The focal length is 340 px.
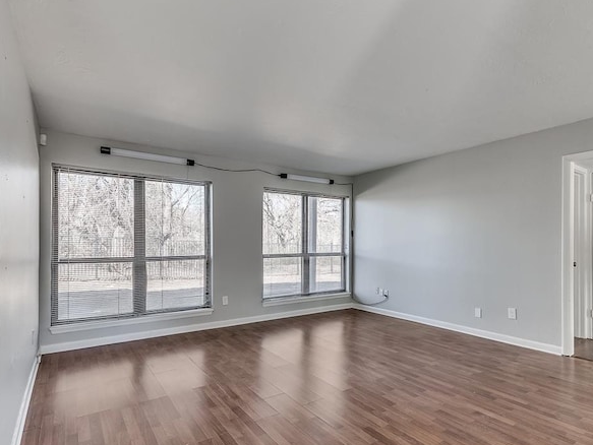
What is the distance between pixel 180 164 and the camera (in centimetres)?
461

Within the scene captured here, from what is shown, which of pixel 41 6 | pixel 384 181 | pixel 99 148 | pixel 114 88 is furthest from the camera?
pixel 384 181

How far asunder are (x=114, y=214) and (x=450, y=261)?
4.45 metres

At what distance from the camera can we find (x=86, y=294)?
13.1ft

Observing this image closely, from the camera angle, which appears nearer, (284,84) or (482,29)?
(482,29)

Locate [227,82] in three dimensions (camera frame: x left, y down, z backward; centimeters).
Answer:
(54, -109, -265)

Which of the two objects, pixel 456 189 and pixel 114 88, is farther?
pixel 456 189

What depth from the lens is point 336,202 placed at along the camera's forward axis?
20.8 ft

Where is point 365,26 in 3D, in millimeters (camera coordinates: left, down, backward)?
(-399, -1128, -1940)

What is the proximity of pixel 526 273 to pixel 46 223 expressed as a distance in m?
5.44

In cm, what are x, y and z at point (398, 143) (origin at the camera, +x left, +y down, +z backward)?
(-130, -101, -430)

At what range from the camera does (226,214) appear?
4.96 m

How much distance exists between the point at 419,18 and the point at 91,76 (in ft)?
7.69

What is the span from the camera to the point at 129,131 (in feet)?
12.7

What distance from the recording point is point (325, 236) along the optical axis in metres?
6.20

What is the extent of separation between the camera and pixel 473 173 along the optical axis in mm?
4442

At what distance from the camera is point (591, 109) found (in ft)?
10.3

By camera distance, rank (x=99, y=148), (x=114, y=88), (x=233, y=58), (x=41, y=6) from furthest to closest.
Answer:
(x=99, y=148)
(x=114, y=88)
(x=233, y=58)
(x=41, y=6)

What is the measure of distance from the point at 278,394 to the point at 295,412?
0.32 meters

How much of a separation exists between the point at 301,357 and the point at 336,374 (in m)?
0.57

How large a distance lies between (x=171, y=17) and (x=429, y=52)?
5.24 feet

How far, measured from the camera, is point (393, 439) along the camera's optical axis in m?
2.08

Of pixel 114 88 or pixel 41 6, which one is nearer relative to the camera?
pixel 41 6
